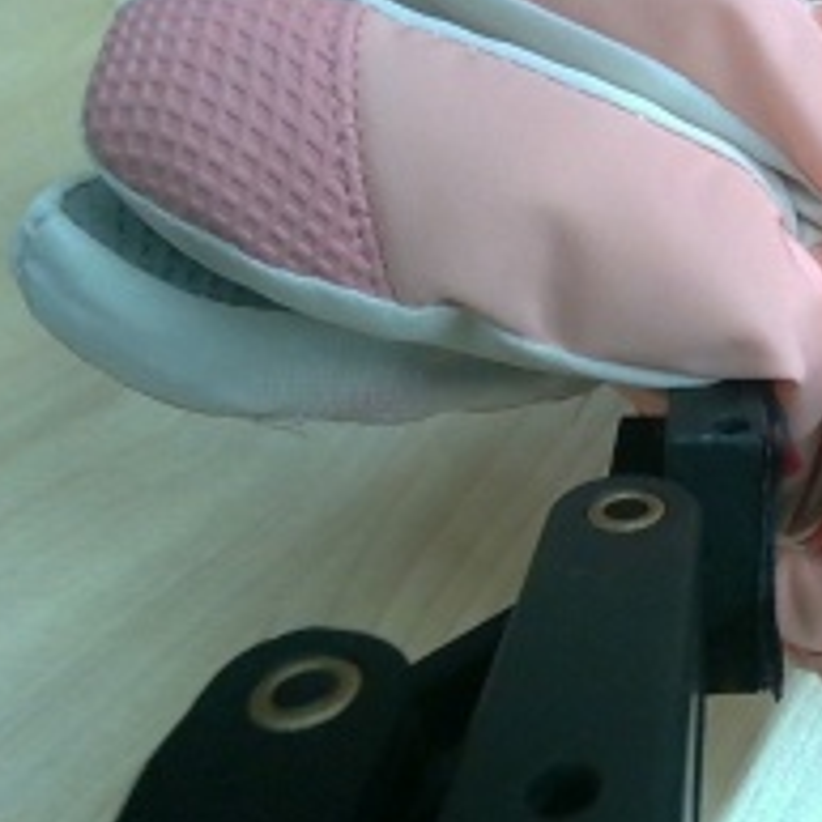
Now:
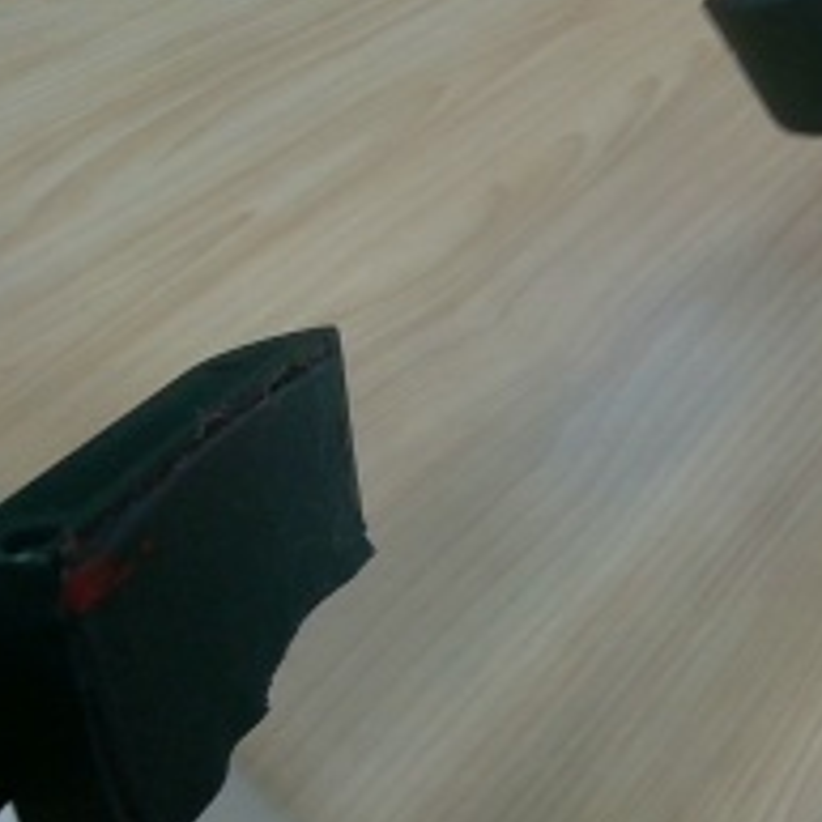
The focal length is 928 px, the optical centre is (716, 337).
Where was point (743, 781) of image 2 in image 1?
out of view
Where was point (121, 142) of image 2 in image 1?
out of view
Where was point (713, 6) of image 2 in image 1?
moved
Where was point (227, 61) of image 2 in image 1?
out of view
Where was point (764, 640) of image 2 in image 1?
out of view
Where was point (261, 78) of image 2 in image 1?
out of view
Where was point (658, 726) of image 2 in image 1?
out of view
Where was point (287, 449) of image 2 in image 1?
on the gripper
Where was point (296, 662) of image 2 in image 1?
out of view
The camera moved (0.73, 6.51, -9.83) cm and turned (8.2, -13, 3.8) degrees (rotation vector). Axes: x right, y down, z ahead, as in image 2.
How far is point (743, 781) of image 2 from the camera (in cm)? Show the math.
Same point in image 1: out of view, so can't triangulate
Estimated depth ≈ 25.0 cm
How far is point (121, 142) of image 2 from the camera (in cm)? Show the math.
Same point in image 1: out of view, so can't triangulate
Estimated depth ≈ 36.5 cm
